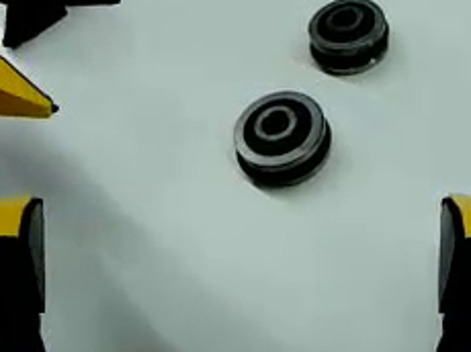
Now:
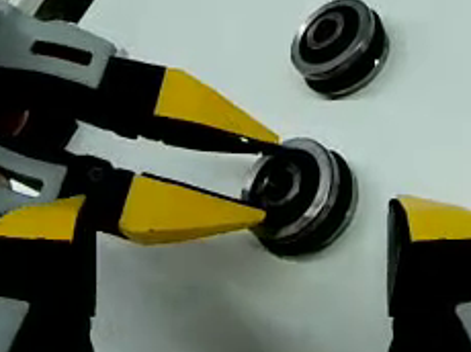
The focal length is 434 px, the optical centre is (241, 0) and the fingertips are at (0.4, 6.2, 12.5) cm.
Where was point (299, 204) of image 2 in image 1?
[285, 145]
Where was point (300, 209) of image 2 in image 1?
[283, 149]
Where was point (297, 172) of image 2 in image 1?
[294, 120]
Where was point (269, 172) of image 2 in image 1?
[270, 111]
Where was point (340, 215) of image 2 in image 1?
[313, 165]
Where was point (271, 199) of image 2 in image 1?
[264, 132]
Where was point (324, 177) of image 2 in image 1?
[313, 132]
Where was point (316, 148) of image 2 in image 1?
[314, 107]
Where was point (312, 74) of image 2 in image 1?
[321, 47]
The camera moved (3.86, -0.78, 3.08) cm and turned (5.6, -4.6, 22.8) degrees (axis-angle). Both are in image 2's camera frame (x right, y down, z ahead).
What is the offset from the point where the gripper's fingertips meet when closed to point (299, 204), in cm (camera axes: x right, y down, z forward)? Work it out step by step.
In image 1: (285, 145)
Lens distortion: noticeable, but triangulation still works here
With the camera's turn undone = (285, 145) rotated by (-5.6, 4.6, -22.8) degrees = (386, 158)
Shift in x = 386 - 299 = 87 px
Pixels from centre = 386 - 241 = 145 px
Depth = (focal length × move right - pixels from centre × move ahead) / shift = (434 × 3.86 - 145 × 3.08) / 87 = (1675.24 - 446.6) / 87 = 1228.64 / 87 = 14.1 cm
Right of the camera ≈ 2.1 cm
Down from the camera ≈ 7.3 cm
From the fingertips = (right, down, depth) - fingertips = (2.1, 7.3, 14.1) - (0.4, 6.2, 12.5) = (1.7, 1.1, 1.6) cm
If I closed now, would that point be between the fingertips? no
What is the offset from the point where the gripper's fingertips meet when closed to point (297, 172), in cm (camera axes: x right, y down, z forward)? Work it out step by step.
In image 1: (294, 120)
Lens distortion: noticeable, but triangulation still works here
With the camera's turn undone = (294, 120) rotated by (-5.6, 4.6, -22.8) degrees = (384, 130)
Shift in x = 384 - 297 = 87 px
Pixels from centre = 384 - 241 = 143 px
Depth = (focal length × move right - pixels from centre × move ahead) / shift = (434 × 3.86 - 143 × 3.08) / 87 = (1675.24 - 440.44) / 87 = 1234.8 / 87 = 14.2 cm
Right of the camera ≈ 2.0 cm
Down from the camera ≈ 6.1 cm
From the fingertips = (right, down, depth) - fingertips = (2.0, 6.1, 14.2) - (0.4, 6.2, 12.5) = (1.6, -0.1, 1.7) cm
If I closed now, would that point be between the fingertips? no
